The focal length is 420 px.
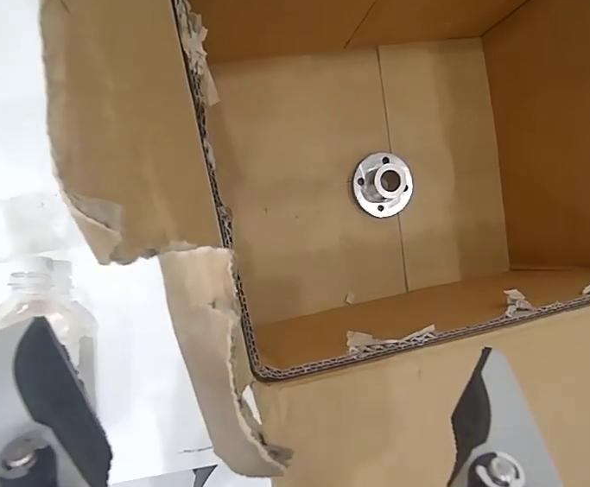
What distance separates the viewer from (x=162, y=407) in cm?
34.1

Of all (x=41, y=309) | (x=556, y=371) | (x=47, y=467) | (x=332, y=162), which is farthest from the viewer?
(x=332, y=162)

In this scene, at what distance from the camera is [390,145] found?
1.260 ft

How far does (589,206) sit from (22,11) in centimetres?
43.7

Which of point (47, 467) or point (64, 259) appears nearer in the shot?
point (47, 467)

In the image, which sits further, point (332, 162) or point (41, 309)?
point (332, 162)

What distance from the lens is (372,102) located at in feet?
1.257

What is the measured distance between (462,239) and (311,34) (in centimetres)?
21.3

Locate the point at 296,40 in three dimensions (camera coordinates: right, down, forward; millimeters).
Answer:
(1, -150, 344)

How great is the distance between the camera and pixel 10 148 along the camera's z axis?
30.5 cm

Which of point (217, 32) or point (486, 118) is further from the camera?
point (486, 118)

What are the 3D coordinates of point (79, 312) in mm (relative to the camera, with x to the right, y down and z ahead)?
(-174, 53, 318)

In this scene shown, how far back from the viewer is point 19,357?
8.6cm

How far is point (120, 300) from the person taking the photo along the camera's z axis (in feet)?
1.116

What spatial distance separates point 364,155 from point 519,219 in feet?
0.501

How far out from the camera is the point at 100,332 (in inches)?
13.12

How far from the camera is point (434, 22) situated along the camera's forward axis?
36.0 centimetres

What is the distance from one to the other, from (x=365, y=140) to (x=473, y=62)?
0.126 metres

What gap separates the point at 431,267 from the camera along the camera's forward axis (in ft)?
1.264

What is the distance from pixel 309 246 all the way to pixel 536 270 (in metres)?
0.202

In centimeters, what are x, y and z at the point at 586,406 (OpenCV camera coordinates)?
(16.5, 8.9, 22.1)

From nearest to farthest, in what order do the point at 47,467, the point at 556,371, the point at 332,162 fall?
the point at 47,467
the point at 556,371
the point at 332,162
